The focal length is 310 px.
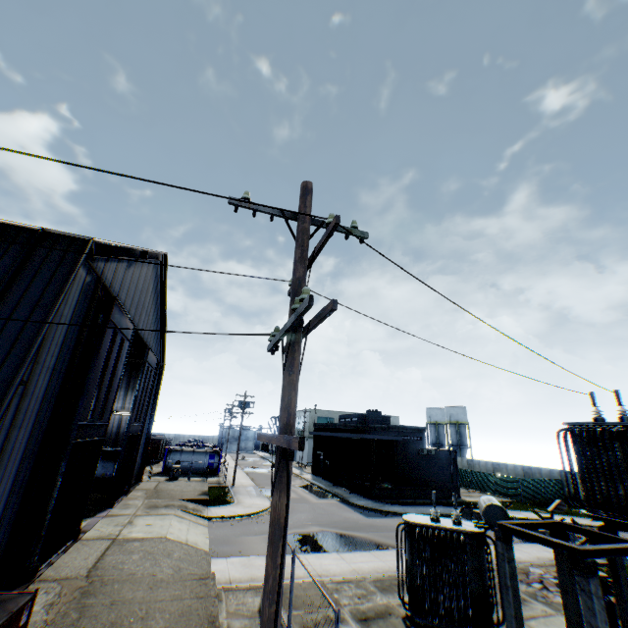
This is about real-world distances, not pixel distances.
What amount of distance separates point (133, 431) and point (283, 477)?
24.3 m

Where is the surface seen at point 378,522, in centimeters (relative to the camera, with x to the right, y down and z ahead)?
(479, 1554, 2341)

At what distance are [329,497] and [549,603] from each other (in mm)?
21540

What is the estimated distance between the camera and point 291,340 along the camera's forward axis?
4.16 m

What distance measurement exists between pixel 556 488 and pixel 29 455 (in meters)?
48.7

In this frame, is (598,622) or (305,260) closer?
(305,260)

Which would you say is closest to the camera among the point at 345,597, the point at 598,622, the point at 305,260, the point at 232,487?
the point at 305,260

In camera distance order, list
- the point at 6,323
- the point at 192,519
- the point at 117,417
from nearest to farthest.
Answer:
the point at 6,323 → the point at 192,519 → the point at 117,417

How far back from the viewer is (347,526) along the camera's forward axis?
2191cm

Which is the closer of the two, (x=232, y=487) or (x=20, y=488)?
(x=20, y=488)

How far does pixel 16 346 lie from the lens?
27.2 feet

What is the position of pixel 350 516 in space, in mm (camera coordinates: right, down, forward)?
(2884, 15881, 24609)

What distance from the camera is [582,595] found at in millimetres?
6918

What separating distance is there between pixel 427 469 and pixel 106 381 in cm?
3289

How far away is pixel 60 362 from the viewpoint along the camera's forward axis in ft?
34.9

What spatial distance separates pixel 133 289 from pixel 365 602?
59.2 ft

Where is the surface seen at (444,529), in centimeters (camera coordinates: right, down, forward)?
(461, 764, 1114)

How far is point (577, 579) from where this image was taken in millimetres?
7047

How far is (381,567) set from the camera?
1482 centimetres

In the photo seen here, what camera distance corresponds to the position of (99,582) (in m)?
10.8

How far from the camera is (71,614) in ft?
29.4

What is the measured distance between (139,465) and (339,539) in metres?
20.2

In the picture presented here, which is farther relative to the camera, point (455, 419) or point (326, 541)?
point (455, 419)
